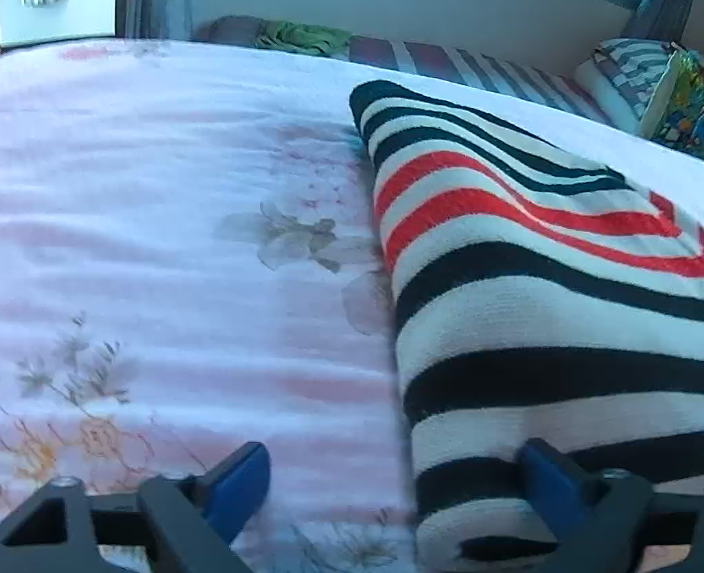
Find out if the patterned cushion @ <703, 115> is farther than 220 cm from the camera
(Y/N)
N
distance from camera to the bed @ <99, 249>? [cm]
20.7 cm
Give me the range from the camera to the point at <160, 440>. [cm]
14.5 cm
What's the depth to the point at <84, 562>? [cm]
6.1 cm
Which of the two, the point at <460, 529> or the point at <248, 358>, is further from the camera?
the point at <248, 358>
